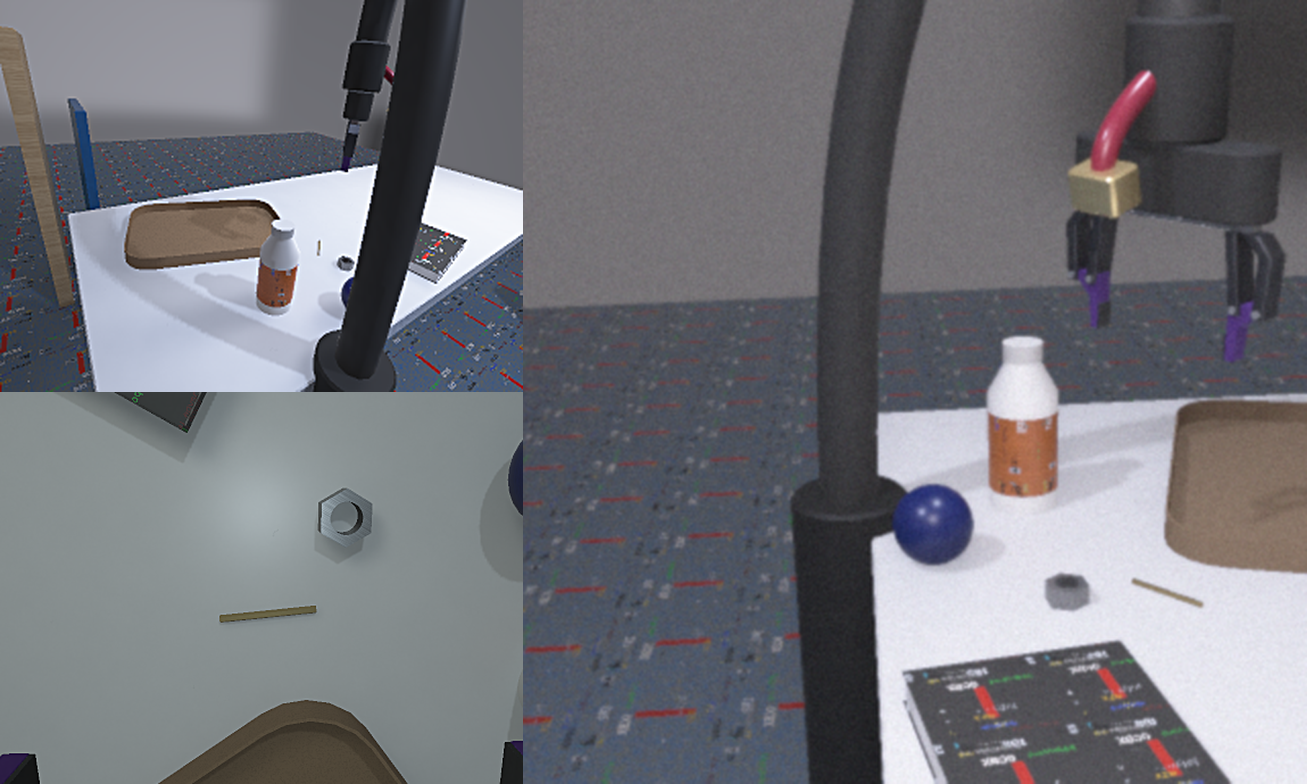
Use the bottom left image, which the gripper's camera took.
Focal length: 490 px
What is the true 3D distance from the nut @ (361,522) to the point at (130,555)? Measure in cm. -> I get 12.2 centimeters.
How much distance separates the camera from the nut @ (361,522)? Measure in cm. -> Somewhere near 25.2 centimeters.
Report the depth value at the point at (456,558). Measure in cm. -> I'd estimate 26.7 centimeters.
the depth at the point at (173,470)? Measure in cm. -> 25.5 centimeters from the camera.
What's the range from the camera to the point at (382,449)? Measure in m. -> About 0.254 meters from the camera.
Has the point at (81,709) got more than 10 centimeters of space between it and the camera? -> Yes
